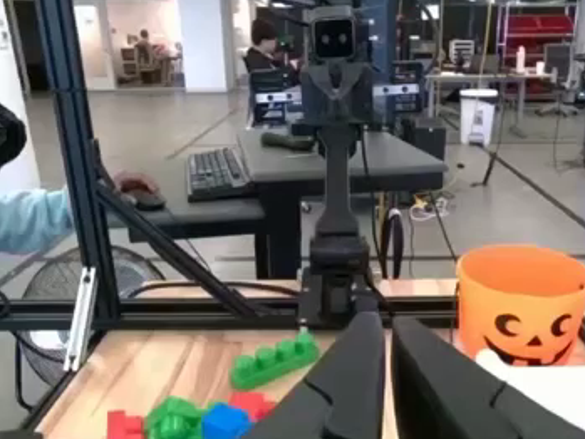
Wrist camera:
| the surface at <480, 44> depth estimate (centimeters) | 562.3 |
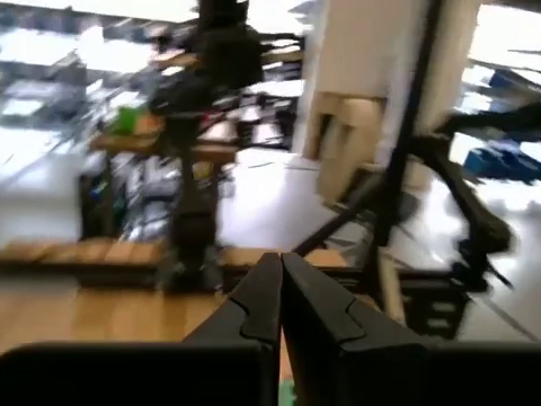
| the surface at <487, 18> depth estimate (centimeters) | 404.5 |
